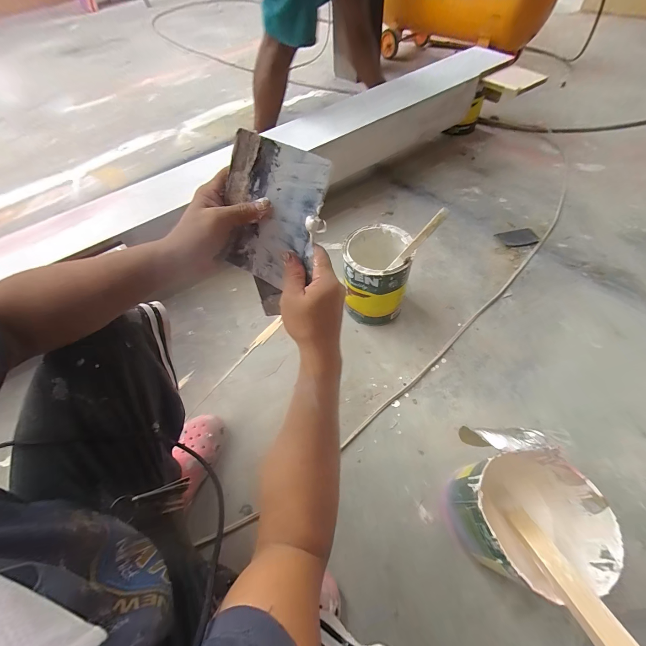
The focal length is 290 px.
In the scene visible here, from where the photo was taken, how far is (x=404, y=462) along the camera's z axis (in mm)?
613

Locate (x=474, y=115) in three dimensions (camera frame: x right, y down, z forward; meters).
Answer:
(0.677, -0.932, 1.296)

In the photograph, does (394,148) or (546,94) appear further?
(546,94)

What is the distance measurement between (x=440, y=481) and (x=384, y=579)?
19.9 cm

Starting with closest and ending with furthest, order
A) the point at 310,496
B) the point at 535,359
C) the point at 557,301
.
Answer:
the point at 310,496
the point at 535,359
the point at 557,301

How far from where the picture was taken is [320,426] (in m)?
0.297

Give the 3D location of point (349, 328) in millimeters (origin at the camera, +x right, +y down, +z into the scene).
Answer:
(74, 15, 802)

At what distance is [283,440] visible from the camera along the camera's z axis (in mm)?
302

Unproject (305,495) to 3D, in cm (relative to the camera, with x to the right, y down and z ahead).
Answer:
(-1.8, 17.3, 29.0)

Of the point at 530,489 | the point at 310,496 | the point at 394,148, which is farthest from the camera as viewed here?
the point at 394,148

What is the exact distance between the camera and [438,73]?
1.182 meters

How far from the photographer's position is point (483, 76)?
110.8cm

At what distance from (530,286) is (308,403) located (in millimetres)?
838

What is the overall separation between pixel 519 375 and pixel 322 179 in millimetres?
687

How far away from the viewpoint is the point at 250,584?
252 millimetres

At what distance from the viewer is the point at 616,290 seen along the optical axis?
80.6 cm

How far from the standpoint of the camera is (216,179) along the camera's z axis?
11.99 inches

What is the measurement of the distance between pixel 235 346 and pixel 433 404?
0.536 metres

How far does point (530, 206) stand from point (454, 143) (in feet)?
1.397

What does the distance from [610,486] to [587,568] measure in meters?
0.268

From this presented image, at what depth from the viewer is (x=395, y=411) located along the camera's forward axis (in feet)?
2.207
